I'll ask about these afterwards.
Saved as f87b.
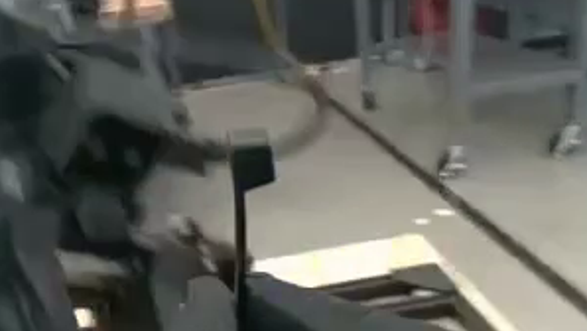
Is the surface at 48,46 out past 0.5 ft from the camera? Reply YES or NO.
YES.
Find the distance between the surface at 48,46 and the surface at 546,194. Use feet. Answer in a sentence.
They're about 9.3 ft apart.
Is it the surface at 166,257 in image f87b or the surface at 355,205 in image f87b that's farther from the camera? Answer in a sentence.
The surface at 355,205 in image f87b is further away.
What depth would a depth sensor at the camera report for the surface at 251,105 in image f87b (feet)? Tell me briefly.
Depth: 13.7 ft.
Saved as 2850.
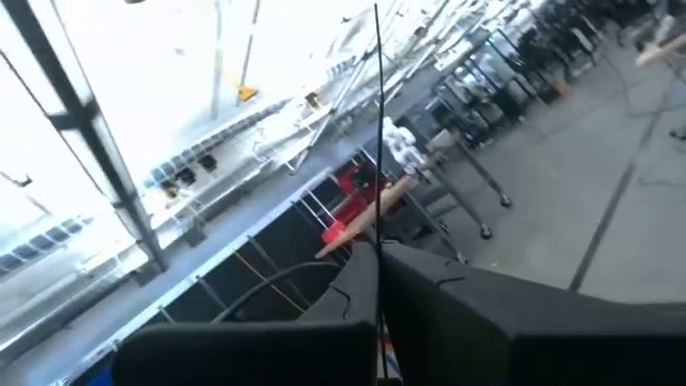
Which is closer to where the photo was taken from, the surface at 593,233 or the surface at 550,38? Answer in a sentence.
It looks like the surface at 593,233 is nearer.
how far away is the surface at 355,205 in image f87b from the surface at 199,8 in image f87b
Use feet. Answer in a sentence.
They're about 6.9 ft apart.
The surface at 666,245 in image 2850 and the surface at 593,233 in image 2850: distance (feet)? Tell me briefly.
About 1.6 ft.
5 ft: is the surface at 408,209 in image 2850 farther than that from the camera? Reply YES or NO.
YES.
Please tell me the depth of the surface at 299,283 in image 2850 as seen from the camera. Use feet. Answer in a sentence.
That's 14.8 ft.
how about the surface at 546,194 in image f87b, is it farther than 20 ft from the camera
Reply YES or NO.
NO.
